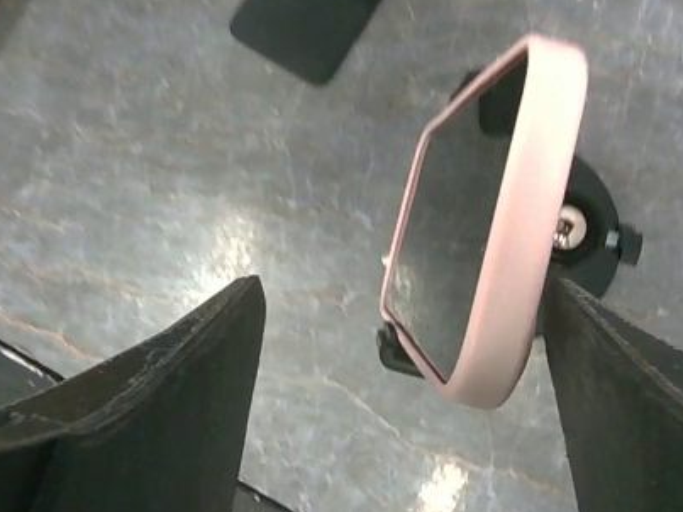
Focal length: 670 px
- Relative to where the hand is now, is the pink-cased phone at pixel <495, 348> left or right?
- right
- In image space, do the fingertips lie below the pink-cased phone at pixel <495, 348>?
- no
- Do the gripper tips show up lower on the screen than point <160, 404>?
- no
